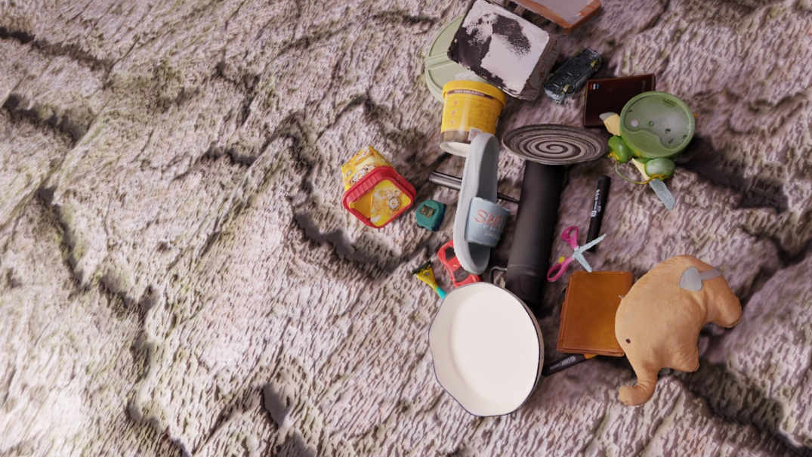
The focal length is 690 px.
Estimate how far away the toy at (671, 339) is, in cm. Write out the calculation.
Opposite edges: (723, 275), (618, 397)
True span parallel to the image plane: about 22.6 cm
Apparent span = sqrt((723 - 618)^2 + (397 - 275)^2) = 161 px
Depth = focal length * true span / apparent span = 690 * 22.6 / 161 = 96.9 cm
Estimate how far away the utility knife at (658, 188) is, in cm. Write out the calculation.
Opposite edges: (605, 112), (671, 209)
True span parallel to the image plane: about 19.2 cm
Apparent span = sqrt((671 - 605)^2 + (209 - 112)^2) = 117 px
Depth = focal length * true span / apparent span = 690 * 19.2 / 117 = 113.2 cm
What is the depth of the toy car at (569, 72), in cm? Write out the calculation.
Opposite edges: (547, 97), (597, 52)
True span parallel to the image plane: about 12.1 cm
Apparent span = sqrt((597 - 547)^2 + (97 - 52)^2) = 67 px
Depth = focal length * true span / apparent span = 690 * 12.1 / 67 = 124.6 cm
